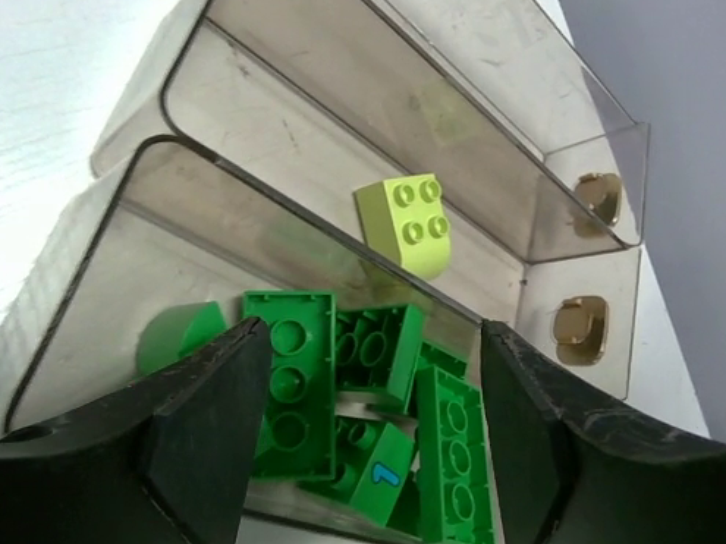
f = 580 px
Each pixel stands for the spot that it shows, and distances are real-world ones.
Query: The point at (x=220, y=31) from the point at (x=487, y=537), distance?
Result: 0.212 meters.
Query: Compare the depth of the point at (x=487, y=537) and the point at (x=178, y=543). Which is farther?
Result: The point at (x=487, y=537).
Query: Please identify which of the point at (x=423, y=94) and the point at (x=35, y=436) is nearest the camera.
Result: The point at (x=35, y=436).
